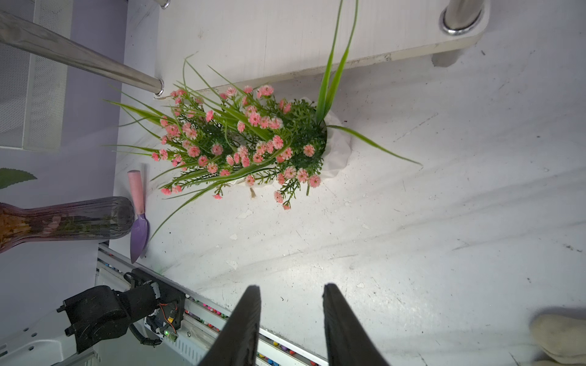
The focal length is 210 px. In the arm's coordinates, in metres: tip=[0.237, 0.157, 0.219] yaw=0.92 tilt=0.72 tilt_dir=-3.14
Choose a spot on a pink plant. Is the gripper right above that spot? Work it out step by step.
Pink plant: at (308, 149)
Where the gripper would land: (363, 233)
Offset right in the picture ~ -0.024 m
Offset up in the picture ~ 0.083 m
Picture right, in the arm's axes = (cos(yaw), sin(yaw)) = (cos(0.92), sin(0.92)) = (0.606, 0.796)
Picture up, in the arm's axes = (-sin(yaw), cos(yaw)) = (-0.796, 0.606)
Move = offset right * picture right + offset up * picture up = -0.024 * (0.606, 0.796) + 0.083 * (-0.796, 0.606) = (-0.081, 0.031) m
Target = tip + move = (0.237, 0.157) + (-0.081, 0.031) = (0.156, 0.188) m
Length of the move = sqrt((-0.081)**2 + 0.031**2) = 0.087 m
Lined up (within 0.02 m)? 0.087 >= 0.02, so no
